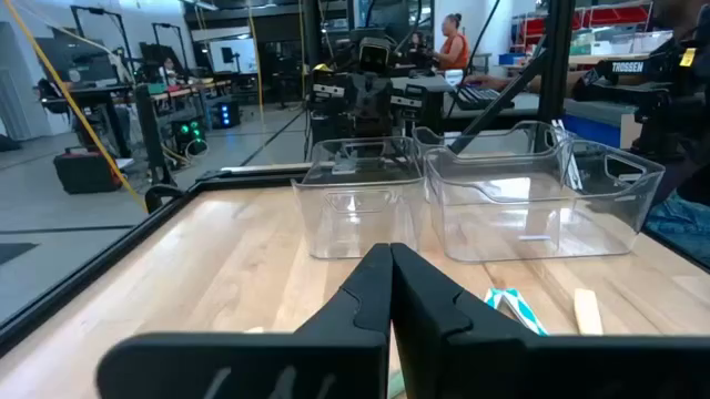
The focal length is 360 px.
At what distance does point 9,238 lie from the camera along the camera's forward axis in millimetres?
2585

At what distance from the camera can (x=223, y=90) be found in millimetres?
4999

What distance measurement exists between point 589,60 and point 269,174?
2.51 m

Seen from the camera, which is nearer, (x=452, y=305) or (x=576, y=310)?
(x=452, y=305)

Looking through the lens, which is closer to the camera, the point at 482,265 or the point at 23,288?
the point at 482,265

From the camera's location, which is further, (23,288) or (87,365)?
(23,288)

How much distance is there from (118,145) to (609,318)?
4726mm

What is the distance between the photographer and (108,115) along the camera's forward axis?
385.8 cm

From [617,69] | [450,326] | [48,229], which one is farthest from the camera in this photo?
[48,229]

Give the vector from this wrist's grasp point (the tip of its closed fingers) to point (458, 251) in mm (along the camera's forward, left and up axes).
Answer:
(330, -113, -40)

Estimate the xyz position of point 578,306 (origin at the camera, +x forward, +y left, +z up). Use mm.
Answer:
(339, -210, -98)

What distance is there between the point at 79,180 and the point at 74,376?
407.2cm

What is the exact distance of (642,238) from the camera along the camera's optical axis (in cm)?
46.3

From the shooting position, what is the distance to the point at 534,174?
2.124ft

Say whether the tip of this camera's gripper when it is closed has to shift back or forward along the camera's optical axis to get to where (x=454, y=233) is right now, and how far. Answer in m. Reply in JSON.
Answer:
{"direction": "forward", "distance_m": 0.320}

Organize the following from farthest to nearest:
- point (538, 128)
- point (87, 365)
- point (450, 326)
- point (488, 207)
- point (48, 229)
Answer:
point (48, 229) → point (538, 128) → point (488, 207) → point (87, 365) → point (450, 326)

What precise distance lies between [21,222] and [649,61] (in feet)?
13.00

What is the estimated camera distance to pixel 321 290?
1.321 ft

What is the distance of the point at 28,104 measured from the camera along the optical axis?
15.276 ft

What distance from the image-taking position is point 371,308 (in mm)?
67

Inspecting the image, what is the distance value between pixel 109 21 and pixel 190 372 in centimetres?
571.7

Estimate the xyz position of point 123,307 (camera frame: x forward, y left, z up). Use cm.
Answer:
(39.7, 26.1, -11.7)

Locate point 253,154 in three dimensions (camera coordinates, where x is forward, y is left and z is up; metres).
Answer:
(3.972, 1.155, 0.536)

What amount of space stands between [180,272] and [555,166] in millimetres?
633

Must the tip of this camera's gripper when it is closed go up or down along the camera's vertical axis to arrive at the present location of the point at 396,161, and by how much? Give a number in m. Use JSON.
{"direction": "up", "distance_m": 0.084}

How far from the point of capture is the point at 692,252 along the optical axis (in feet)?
1.39

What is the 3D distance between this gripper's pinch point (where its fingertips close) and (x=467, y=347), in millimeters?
58
